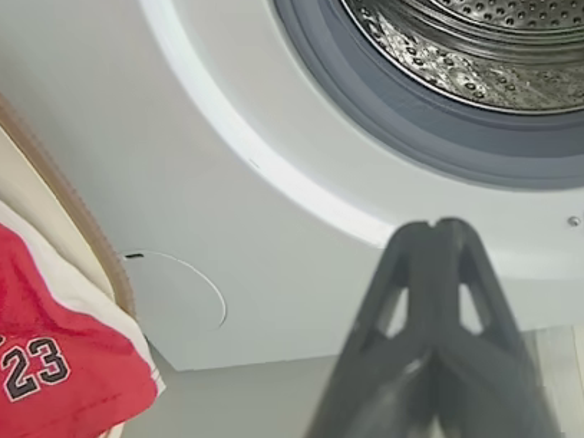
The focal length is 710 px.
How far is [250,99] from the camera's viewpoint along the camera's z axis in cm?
52.6

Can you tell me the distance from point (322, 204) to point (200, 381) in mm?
364

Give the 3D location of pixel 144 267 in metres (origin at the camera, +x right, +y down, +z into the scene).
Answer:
(-0.126, 0.043, 0.668)

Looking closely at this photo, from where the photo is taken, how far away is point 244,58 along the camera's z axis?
1.657 feet

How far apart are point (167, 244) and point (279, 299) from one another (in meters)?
0.104

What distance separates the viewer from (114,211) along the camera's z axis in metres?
0.628

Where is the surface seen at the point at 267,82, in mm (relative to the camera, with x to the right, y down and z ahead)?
(-17, -96, 513)

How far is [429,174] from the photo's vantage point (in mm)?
528

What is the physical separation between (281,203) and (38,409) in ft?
0.691

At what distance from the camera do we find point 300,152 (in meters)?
0.544

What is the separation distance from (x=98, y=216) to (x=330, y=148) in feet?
0.712

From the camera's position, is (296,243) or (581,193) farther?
(296,243)

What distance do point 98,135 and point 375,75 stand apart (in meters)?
0.216

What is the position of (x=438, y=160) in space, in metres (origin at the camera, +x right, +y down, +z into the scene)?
(0.107, -0.044, 0.518)

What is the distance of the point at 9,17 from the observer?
525mm

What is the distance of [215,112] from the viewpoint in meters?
0.526

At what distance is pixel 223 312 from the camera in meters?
0.682

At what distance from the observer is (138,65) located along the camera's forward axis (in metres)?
0.516

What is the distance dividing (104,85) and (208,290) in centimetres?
21.0
